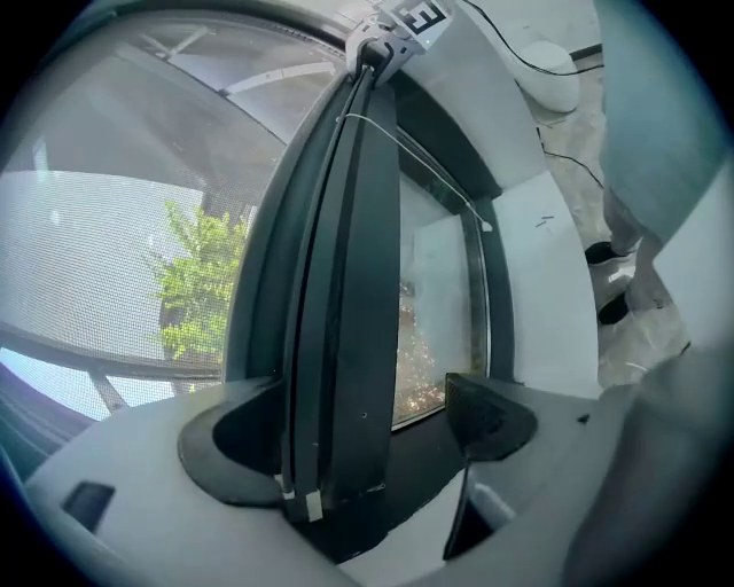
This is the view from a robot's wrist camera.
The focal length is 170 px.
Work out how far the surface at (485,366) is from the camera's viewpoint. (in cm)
about 47.6 centimeters
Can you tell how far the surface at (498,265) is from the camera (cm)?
about 53.5 centimeters
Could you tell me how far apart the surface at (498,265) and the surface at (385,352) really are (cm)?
about 62.0 centimeters
